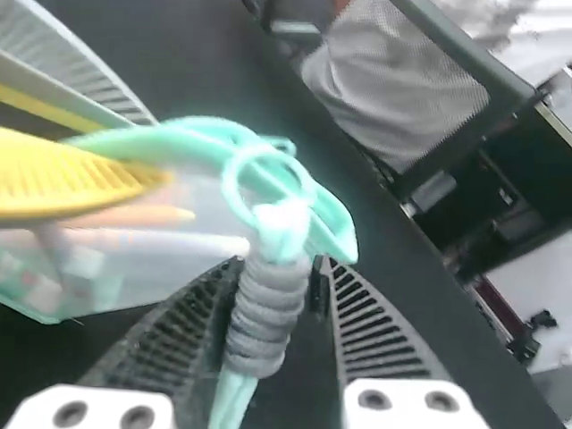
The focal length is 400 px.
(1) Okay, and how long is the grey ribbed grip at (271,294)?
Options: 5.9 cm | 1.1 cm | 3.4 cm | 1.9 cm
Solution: 3.4 cm
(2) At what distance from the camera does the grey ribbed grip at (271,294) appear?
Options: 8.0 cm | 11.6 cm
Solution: 11.6 cm
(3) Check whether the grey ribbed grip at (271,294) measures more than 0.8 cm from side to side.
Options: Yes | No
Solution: Yes
